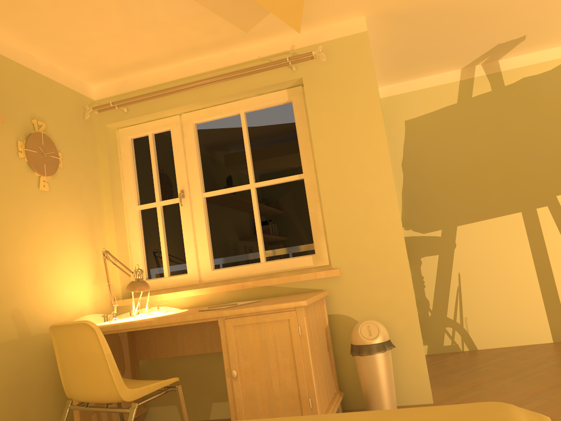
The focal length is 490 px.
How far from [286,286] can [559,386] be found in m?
1.67

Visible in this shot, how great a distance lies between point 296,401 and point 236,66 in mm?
2166

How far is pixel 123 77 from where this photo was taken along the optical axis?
3.47 meters

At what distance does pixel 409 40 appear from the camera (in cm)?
355

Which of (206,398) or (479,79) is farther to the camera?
(479,79)

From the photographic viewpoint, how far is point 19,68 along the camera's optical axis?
286 cm

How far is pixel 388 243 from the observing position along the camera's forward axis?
294 cm

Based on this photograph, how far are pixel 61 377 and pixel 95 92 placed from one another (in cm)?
211

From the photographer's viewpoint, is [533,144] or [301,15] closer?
[301,15]

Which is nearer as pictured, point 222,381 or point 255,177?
point 222,381

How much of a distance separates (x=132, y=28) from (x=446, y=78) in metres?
2.76

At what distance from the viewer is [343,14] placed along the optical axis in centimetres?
305

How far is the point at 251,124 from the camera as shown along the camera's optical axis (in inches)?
134

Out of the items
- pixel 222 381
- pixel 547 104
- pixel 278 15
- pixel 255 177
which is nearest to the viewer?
pixel 278 15

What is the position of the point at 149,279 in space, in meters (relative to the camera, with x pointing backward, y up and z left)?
(-3.50, -0.50, 0.95)

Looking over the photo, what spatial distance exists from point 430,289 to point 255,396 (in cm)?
231

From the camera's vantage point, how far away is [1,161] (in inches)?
103

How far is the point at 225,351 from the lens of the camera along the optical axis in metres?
2.44

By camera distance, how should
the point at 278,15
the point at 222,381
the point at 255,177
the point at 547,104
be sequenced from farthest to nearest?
the point at 547,104 > the point at 255,177 > the point at 222,381 > the point at 278,15

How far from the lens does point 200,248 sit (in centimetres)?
339

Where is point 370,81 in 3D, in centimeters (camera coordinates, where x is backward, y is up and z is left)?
(-306, 81, -57)

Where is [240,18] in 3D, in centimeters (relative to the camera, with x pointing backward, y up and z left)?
(-292, 115, 24)

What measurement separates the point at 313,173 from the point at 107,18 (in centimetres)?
154
